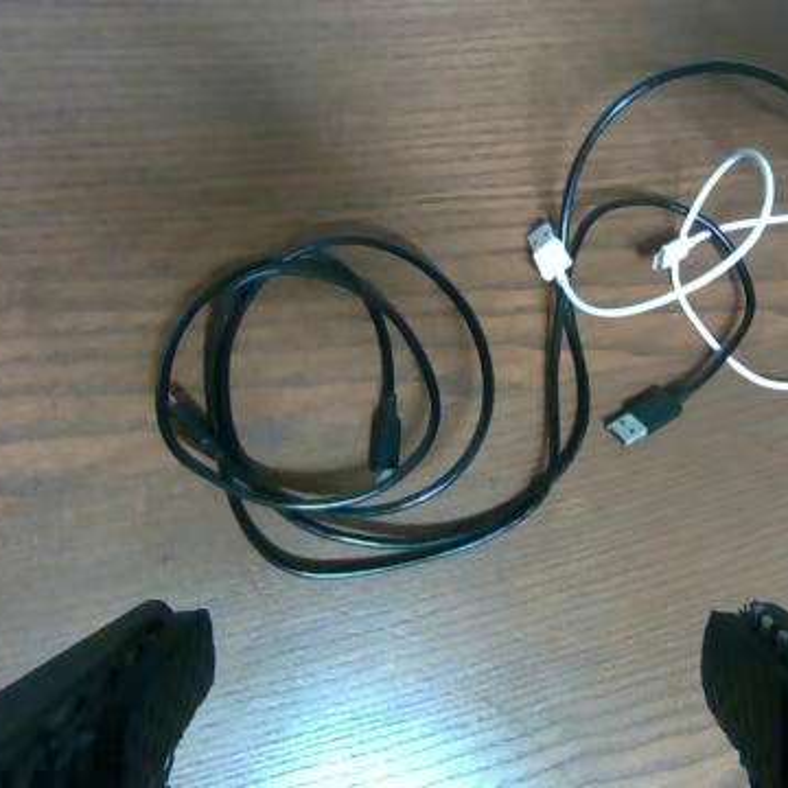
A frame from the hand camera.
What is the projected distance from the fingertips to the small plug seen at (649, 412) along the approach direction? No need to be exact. 21 cm.
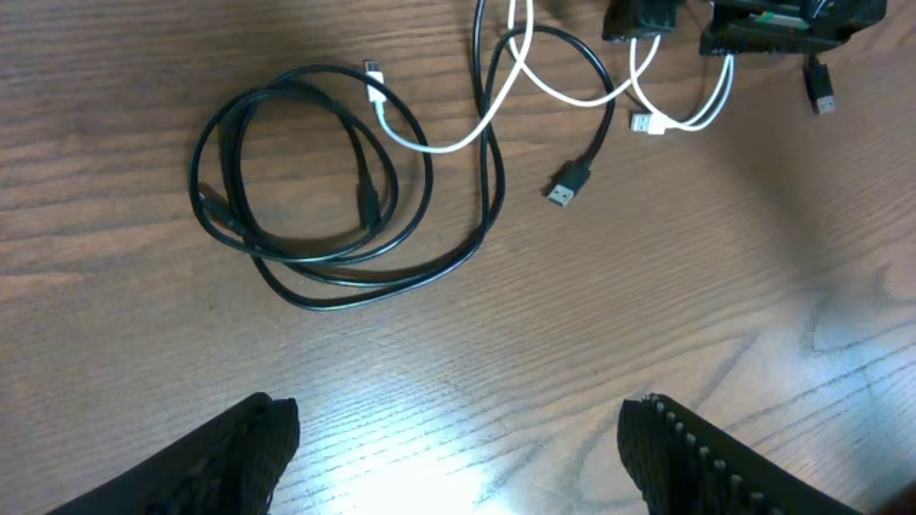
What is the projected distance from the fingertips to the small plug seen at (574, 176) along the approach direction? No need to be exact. 23 cm.
